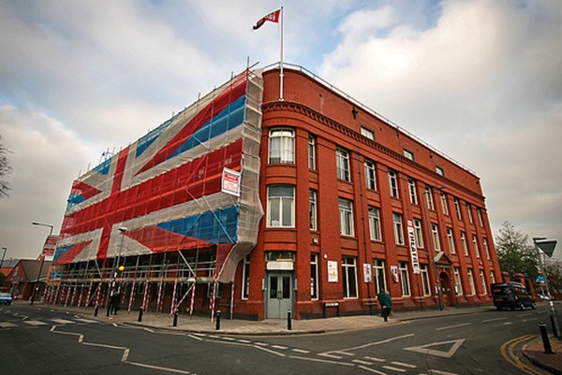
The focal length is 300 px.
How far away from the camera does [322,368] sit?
6.74 metres

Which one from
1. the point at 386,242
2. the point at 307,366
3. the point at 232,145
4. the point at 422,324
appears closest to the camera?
the point at 307,366

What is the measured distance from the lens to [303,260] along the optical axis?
17.0m

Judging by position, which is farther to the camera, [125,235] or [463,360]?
[125,235]

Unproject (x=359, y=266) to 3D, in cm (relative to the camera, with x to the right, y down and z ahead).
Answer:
(529, 539, 2019)

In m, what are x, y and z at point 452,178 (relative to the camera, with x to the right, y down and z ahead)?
(20.65, -1.13, 35.84)

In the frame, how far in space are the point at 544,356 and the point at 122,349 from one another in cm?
1148

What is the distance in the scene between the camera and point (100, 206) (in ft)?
103

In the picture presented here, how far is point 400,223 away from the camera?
2564 centimetres

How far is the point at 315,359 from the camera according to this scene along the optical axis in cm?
768

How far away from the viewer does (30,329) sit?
12477mm

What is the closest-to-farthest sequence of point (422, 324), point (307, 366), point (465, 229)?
1. point (307, 366)
2. point (422, 324)
3. point (465, 229)

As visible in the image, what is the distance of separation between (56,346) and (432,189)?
31961 millimetres

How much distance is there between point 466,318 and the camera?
1880cm

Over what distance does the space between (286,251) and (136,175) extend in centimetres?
1746

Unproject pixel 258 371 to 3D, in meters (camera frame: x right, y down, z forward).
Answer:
(-0.50, 4.01, 6.49)

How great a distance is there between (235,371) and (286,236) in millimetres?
10930

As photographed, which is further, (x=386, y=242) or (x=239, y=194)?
(x=386, y=242)

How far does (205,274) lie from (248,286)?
383cm

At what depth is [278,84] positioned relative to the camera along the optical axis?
20.9 m

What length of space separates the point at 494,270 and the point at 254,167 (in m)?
34.5

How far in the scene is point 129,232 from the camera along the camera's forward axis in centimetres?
2431
